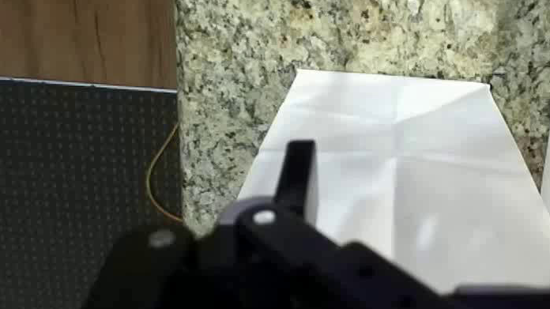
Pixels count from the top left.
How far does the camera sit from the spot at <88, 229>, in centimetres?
159 centimetres
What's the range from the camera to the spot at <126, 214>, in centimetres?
155 centimetres
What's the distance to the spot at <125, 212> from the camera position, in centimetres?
155 centimetres
